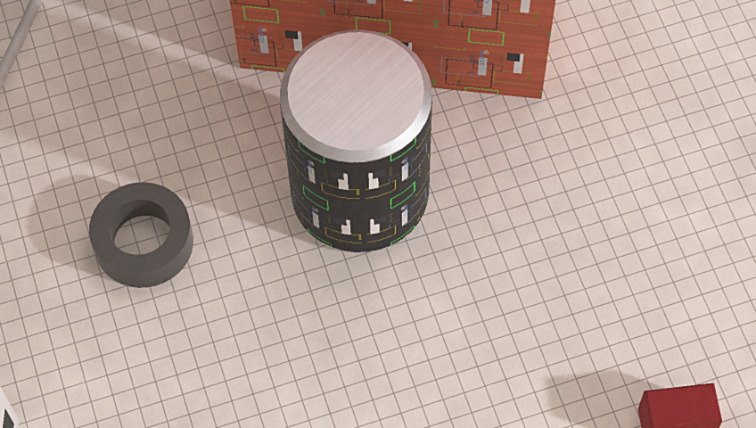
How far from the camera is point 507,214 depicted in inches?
37.18

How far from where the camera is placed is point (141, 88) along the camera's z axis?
982mm

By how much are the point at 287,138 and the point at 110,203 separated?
0.12 meters

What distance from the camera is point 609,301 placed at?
921 mm

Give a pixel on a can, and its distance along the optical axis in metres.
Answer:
[357,139], 0.840 metres

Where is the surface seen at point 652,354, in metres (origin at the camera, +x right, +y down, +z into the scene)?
(0.141, 0.072, 0.908)

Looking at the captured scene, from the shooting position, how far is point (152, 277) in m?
0.92

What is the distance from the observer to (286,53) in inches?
38.03

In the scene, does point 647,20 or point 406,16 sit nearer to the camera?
point 406,16

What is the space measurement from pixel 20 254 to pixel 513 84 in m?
0.28

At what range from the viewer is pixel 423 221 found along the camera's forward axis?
943mm

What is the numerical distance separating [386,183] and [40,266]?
0.654 feet

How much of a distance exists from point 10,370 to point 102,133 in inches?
5.67

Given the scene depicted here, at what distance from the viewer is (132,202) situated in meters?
0.93

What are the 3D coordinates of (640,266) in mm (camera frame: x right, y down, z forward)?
(138, 27, 930)

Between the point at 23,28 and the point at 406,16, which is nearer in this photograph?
the point at 406,16

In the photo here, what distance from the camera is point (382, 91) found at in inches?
33.54
